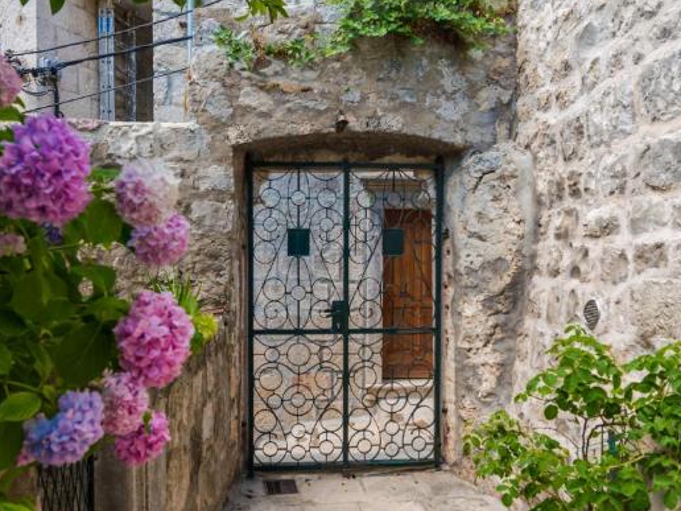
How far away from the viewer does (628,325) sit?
2.31 m

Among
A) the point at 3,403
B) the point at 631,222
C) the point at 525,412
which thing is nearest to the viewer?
the point at 3,403

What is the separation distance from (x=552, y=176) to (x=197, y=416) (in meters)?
1.89

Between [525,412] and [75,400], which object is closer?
[75,400]

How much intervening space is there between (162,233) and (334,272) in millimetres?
4480

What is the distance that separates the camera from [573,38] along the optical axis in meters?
2.82

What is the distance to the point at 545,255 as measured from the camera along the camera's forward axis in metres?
3.19

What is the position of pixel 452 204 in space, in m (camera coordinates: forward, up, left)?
(3.80, 0.28, -0.64)

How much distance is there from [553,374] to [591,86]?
4.00 feet

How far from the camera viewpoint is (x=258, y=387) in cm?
479

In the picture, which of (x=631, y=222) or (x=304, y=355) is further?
(x=304, y=355)

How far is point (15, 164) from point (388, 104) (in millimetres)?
2971

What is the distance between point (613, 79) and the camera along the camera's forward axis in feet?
8.09

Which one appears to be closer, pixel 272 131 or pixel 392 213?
pixel 272 131

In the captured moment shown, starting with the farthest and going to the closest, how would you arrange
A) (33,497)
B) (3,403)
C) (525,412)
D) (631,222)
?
(525,412), (631,222), (33,497), (3,403)

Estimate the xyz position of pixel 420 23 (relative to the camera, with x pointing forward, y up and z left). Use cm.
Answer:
(344, 115, -41)

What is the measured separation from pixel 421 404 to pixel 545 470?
7.13 ft

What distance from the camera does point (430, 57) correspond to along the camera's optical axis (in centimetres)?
355

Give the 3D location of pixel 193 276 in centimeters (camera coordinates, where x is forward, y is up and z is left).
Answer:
(344, -11, 72)

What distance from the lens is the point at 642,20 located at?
7.43ft

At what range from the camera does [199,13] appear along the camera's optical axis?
3.77 metres

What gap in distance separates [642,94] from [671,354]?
2.89ft

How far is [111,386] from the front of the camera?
86cm
